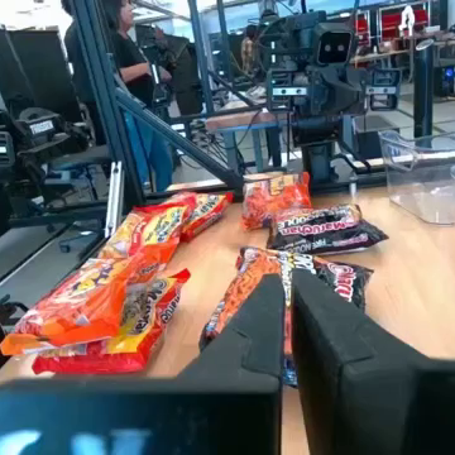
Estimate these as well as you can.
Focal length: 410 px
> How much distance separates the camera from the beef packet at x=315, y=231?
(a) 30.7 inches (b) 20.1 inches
b
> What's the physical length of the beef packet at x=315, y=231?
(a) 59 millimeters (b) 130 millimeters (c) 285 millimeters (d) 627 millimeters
b
